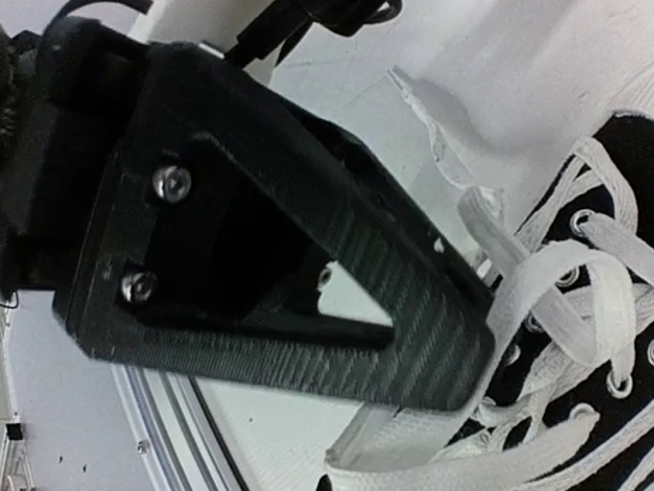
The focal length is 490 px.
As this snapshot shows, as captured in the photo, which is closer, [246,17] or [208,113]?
[208,113]

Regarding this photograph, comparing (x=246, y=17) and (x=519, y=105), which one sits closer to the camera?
(x=246, y=17)

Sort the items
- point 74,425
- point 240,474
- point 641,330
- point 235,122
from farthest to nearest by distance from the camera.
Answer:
point 74,425
point 240,474
point 641,330
point 235,122

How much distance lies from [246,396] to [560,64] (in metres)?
0.25

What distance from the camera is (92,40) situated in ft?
0.28

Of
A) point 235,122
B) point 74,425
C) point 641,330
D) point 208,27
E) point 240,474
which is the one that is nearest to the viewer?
point 235,122

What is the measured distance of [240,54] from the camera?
12.9 centimetres

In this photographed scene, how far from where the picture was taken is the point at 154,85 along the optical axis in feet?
0.27

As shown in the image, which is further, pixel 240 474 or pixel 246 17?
pixel 240 474

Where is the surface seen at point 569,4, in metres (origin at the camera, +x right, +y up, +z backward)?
(0.104, 0.105, -0.176)

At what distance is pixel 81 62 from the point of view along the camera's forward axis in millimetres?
86

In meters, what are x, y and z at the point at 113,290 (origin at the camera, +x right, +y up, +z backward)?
(-0.042, -0.009, -0.089)

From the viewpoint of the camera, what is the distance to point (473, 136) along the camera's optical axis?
204mm

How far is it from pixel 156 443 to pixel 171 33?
1.001 ft

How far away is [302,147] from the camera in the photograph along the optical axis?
7.8 cm

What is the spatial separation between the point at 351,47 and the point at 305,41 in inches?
1.70

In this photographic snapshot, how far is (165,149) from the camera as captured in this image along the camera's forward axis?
0.09m

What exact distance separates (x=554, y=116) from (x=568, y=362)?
112 mm

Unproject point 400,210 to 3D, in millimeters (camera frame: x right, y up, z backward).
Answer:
(18, 9, -119)

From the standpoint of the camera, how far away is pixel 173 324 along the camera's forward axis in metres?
0.09

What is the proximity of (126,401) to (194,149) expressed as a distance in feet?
1.14

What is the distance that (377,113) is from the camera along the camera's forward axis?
24.3 centimetres

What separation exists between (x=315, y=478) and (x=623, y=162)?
0.699ft
